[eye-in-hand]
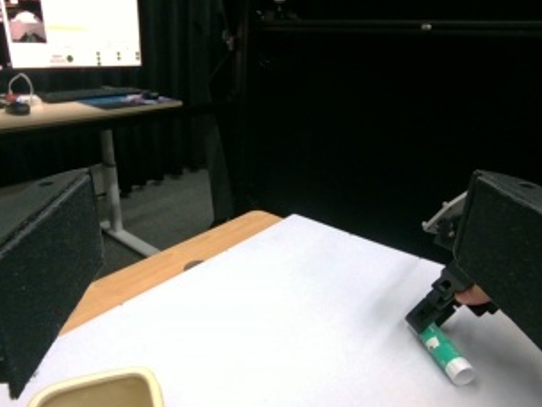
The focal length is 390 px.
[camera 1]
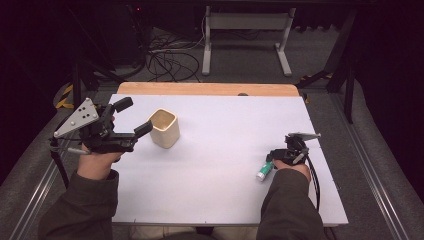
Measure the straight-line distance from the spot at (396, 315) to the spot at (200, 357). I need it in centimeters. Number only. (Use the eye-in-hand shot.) 26
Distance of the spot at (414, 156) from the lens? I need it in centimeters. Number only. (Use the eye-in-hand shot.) 115
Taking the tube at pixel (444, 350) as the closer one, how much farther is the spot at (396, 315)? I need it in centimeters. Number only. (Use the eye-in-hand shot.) 9
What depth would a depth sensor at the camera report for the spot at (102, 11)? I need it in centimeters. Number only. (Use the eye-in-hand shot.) 161
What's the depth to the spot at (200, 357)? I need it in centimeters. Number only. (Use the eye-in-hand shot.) 42
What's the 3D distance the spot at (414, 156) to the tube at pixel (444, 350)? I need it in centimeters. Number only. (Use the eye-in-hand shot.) 82
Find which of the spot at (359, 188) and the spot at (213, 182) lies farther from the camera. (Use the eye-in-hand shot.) spot at (213, 182)
